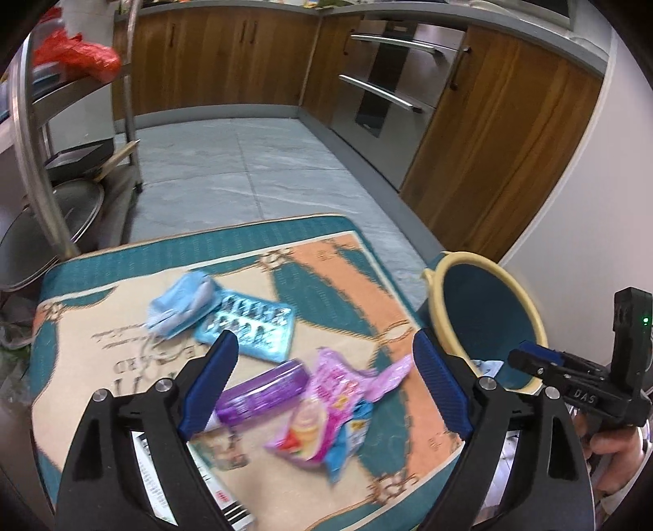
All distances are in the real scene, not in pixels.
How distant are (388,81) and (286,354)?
911mm

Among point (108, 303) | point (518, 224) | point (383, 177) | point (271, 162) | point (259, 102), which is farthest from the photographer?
point (259, 102)

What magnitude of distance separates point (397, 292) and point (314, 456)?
22.7 centimetres

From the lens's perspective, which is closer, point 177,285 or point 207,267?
point 177,285

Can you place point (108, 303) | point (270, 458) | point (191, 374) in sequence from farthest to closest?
point (108, 303) → point (270, 458) → point (191, 374)

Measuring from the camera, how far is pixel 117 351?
0.184 m

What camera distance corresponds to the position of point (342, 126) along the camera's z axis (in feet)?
3.332

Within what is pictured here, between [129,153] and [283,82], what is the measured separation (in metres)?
1.141

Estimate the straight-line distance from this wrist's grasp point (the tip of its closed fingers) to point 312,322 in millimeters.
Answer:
141

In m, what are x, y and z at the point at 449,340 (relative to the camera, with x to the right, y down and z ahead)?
(0.142, 0.082, 0.250)

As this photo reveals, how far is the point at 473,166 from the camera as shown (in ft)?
1.681

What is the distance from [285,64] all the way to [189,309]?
154.0cm

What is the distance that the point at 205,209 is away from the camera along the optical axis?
689 mm

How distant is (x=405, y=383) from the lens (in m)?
0.239

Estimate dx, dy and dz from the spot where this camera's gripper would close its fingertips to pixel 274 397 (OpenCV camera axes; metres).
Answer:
(-0.040, 0.070, 0.053)

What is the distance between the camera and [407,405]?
22.1cm

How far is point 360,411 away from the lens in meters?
0.177

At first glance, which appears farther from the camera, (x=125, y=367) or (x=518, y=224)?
(x=518, y=224)

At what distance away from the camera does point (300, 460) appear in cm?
15.2

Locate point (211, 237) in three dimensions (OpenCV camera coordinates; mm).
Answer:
(-150, -42, 311)

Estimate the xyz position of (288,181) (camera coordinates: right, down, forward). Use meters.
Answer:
(-0.129, -0.323, 0.888)

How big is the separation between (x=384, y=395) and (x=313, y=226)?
0.248 m

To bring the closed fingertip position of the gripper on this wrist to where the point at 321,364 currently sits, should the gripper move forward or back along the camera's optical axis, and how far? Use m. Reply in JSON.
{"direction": "forward", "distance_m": 0.079}

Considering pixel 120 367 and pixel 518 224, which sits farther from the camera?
pixel 518 224

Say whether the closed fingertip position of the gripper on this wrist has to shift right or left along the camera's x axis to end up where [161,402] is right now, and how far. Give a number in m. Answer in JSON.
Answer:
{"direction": "left", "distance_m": 0.050}

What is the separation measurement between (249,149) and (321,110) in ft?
1.509

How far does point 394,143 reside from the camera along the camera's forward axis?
753mm
